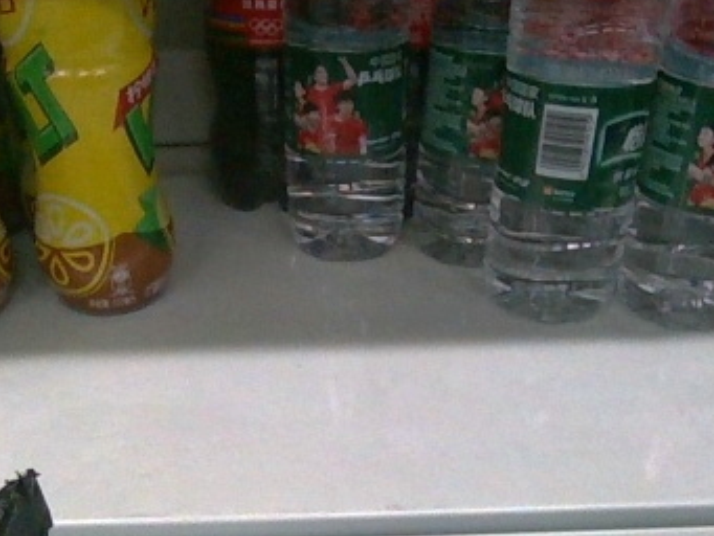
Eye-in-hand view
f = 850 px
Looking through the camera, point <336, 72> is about 415 mm away.
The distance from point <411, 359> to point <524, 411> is 58 mm.
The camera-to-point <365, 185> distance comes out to 445 mm.
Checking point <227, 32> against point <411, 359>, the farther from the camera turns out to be point <227, 32>.
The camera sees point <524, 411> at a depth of 348 mm.
